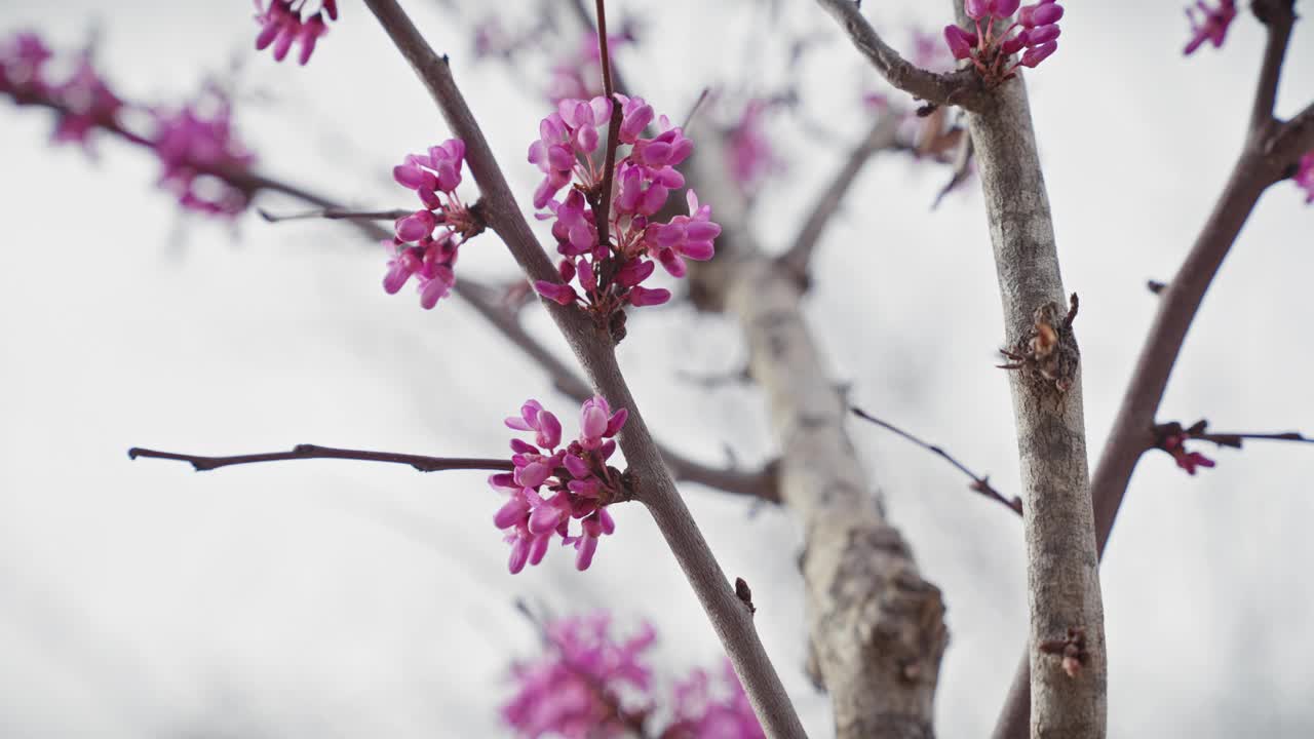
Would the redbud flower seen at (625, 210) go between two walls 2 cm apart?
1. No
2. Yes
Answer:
1
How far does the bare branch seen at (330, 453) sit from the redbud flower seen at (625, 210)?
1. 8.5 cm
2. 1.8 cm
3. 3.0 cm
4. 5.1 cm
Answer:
1
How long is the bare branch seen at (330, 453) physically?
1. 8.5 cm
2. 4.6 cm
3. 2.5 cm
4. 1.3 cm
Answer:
1
